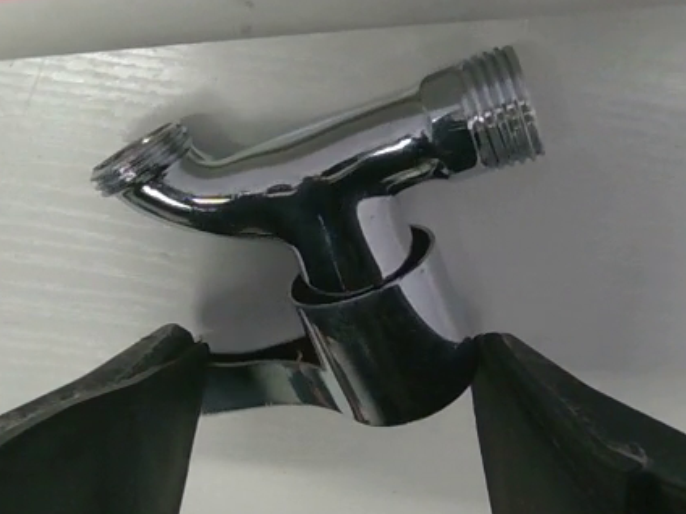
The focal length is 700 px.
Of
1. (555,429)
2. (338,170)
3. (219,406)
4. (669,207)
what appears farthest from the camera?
(219,406)

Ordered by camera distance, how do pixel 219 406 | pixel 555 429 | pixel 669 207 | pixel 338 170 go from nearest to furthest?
pixel 555 429 < pixel 338 170 < pixel 669 207 < pixel 219 406

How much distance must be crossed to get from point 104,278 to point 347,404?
6.3cm

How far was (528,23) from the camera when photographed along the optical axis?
0.124 m

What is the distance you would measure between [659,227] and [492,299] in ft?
0.125

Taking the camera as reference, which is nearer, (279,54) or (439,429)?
(279,54)

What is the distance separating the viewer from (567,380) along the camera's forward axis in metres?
0.107

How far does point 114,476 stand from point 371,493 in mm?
113

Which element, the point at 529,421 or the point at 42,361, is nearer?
the point at 529,421

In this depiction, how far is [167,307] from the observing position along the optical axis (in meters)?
0.160

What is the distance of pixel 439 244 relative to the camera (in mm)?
148

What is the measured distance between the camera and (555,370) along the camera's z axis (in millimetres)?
110

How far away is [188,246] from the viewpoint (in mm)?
151

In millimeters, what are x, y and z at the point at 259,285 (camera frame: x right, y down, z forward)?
(-18, 6, 155)

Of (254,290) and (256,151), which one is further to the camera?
(254,290)

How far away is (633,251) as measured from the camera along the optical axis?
148 millimetres

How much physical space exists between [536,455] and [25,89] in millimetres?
112

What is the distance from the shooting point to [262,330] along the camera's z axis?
16.1 cm

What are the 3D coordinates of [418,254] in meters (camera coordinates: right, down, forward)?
(0.014, 0.000, 0.130)

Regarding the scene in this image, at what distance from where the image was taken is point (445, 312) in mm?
133

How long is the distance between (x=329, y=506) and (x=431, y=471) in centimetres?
3.1

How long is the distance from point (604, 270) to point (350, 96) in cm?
6.7

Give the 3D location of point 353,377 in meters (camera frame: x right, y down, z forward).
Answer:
(0.002, 0.022, 0.130)
